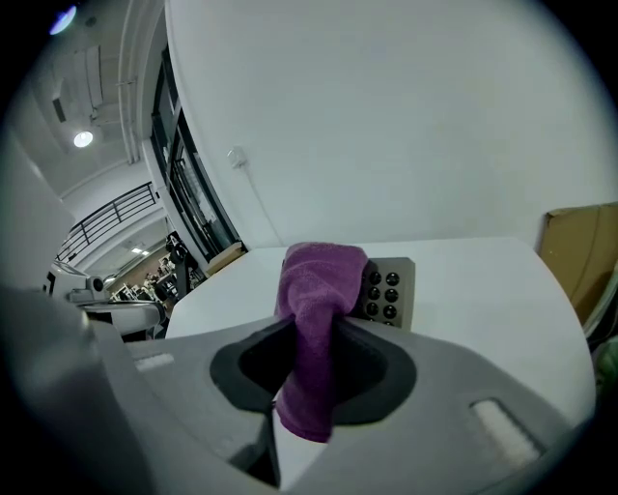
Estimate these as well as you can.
purple cloth position in the image: (314, 319)
